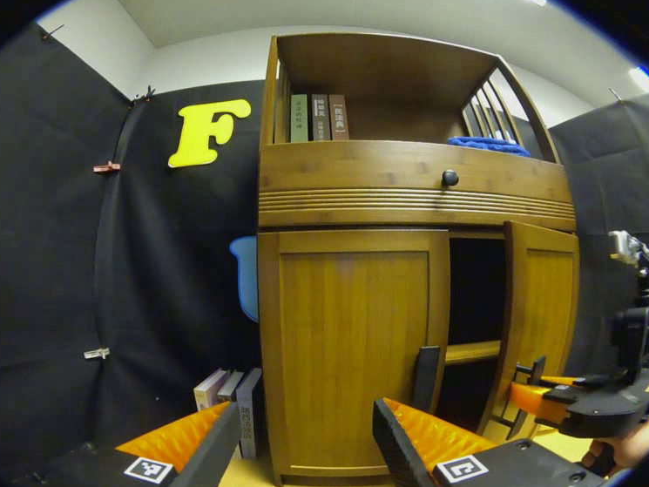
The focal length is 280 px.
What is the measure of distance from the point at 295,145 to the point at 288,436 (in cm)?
54.6

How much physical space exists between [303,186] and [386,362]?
12.54 inches

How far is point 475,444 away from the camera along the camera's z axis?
72 millimetres

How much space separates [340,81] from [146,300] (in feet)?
3.298

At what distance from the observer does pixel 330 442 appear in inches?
14.32

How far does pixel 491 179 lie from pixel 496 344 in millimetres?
327

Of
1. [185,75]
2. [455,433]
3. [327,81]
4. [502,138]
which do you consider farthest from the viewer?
[185,75]

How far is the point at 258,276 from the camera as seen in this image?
38.4 cm

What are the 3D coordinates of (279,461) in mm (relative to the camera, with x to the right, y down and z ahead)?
(-77, 456, 362)

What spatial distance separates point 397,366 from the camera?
37.1 centimetres

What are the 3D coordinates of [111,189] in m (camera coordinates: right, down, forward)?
(-0.760, -0.251, 0.778)

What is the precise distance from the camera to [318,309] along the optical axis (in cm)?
38.3

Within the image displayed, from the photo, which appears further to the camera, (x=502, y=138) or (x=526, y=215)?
(x=502, y=138)

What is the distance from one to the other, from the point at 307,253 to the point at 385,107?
2.316 ft

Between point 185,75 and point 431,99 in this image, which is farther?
point 185,75

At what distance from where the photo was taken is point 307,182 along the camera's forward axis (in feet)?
1.302

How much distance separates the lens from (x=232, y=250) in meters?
0.811

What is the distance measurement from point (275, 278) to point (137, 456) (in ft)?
1.081

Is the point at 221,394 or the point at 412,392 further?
the point at 221,394

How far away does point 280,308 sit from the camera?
1.243 ft

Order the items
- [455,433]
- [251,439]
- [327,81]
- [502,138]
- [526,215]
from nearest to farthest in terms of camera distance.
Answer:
[455,433] → [526,215] → [251,439] → [502,138] → [327,81]

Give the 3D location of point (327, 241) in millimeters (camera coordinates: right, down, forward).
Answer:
(4, -3, 387)

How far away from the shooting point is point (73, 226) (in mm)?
616
